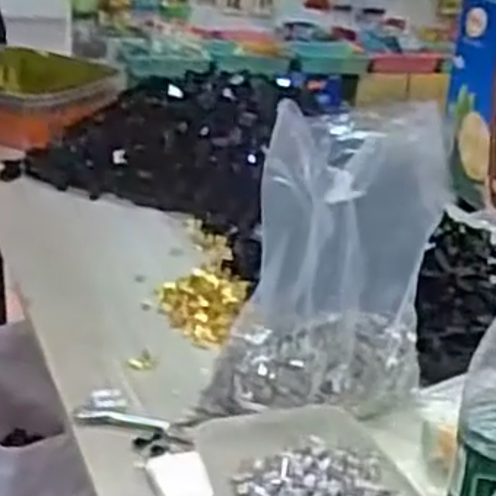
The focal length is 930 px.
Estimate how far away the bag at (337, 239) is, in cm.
70.1
